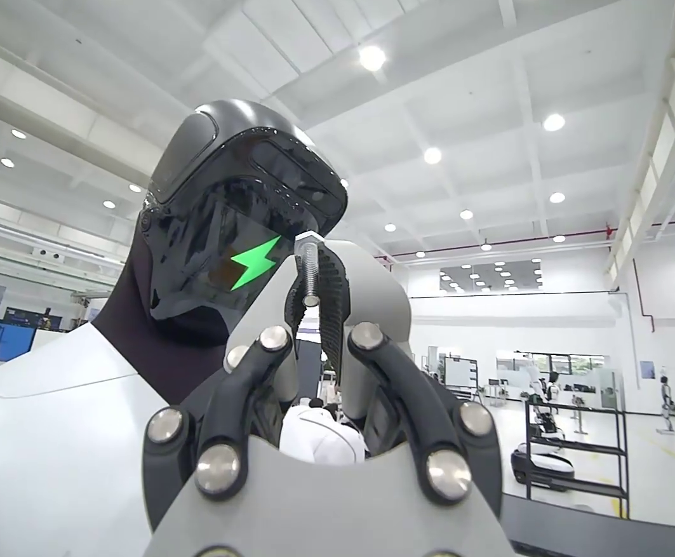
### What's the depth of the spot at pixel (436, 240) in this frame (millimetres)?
7358

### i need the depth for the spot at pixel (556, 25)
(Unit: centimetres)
286.3

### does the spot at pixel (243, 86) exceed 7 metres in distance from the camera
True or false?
False.

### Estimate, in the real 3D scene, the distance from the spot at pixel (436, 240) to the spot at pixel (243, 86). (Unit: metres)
5.263

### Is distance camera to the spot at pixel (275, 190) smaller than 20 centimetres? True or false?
False.

